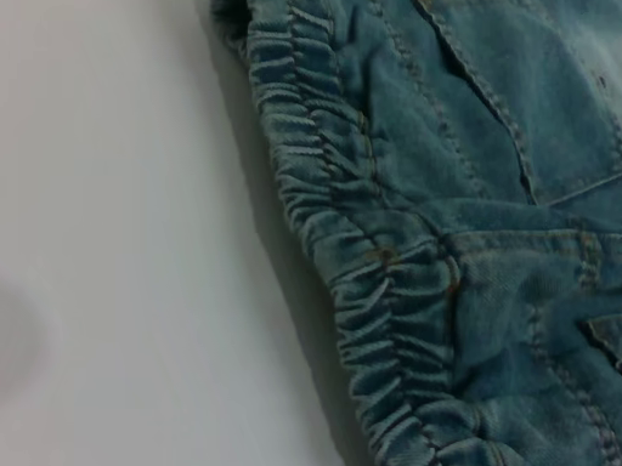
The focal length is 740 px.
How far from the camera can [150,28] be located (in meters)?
0.268

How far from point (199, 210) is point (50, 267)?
5.5cm

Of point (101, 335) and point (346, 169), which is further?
point (346, 169)

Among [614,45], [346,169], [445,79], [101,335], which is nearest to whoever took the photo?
[101,335]

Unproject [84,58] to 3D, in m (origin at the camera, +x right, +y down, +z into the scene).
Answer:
(-0.074, -0.057, 0.244)

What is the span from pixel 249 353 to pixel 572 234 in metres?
0.141

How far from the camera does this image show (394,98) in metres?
0.301

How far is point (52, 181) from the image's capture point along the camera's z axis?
8.50 inches

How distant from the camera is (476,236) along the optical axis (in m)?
0.261

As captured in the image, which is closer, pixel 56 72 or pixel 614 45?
pixel 56 72

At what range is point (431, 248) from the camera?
0.249 m

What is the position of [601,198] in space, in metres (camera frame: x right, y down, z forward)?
(0.157, -0.019, 0.406)

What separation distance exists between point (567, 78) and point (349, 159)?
220 millimetres

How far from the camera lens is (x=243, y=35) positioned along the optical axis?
287mm

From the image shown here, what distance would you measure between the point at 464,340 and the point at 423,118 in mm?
105

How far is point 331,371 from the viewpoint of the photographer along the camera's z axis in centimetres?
24.2

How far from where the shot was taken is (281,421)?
0.222 meters

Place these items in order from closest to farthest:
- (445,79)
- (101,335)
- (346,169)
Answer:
(101,335)
(346,169)
(445,79)

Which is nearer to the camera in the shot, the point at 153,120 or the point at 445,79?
the point at 153,120

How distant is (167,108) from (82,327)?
88mm

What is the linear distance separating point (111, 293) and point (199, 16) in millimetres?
127

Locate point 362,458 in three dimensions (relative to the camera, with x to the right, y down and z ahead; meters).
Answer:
(0.016, 0.071, 0.233)

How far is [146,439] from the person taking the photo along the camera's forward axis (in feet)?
0.644
